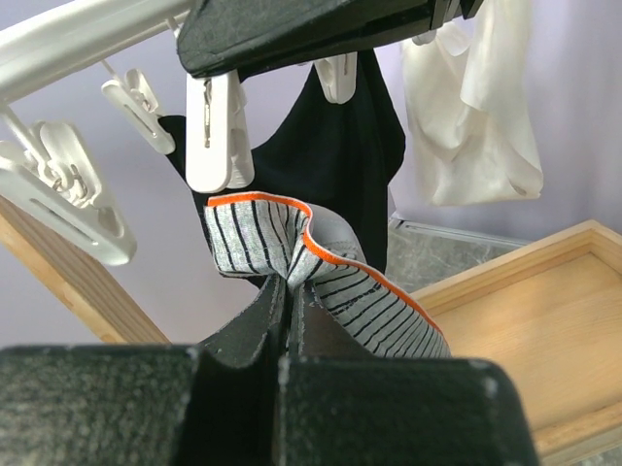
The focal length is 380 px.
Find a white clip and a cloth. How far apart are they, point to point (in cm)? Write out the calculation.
White clip: at (219, 157), depth ≈ 12.7 cm
Cloth: at (259, 230), depth ≈ 13.1 cm
Offset across the image ≈ 2.7 cm
Depth offset = 13.1 - 12.7 = 0.4 cm
Total distance = √(offset across the image² + depth offset²) = √(2.7² + 0.4²) = 2.7 cm
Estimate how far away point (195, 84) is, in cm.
12.5
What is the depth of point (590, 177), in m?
0.524
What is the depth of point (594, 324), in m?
0.455
